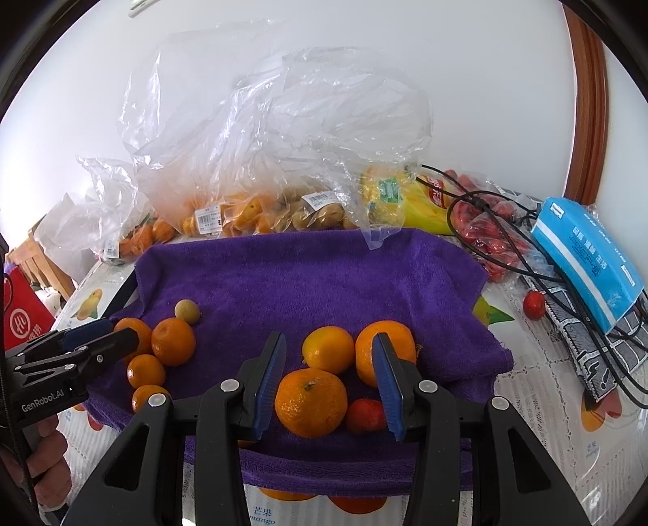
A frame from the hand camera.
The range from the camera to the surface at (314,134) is 21.3 centimeters.
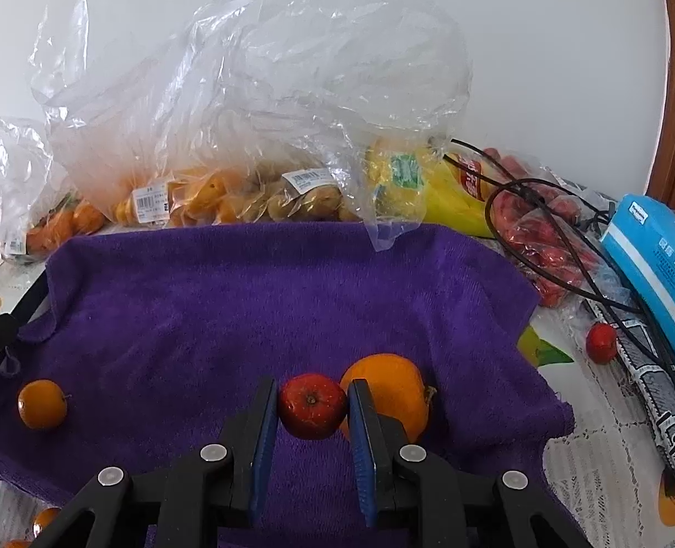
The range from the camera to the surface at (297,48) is 19.2 centimeters.
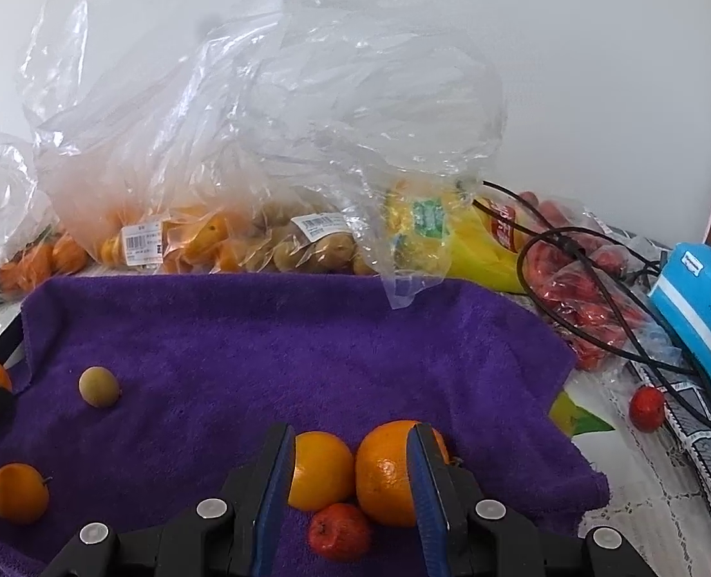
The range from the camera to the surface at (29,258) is 29.5 centimeters.
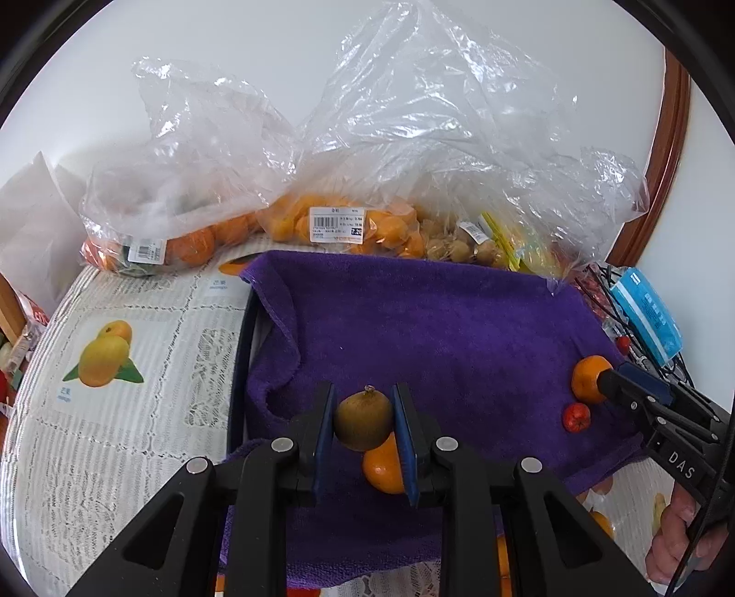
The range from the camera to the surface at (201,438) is 13.5 centimeters.
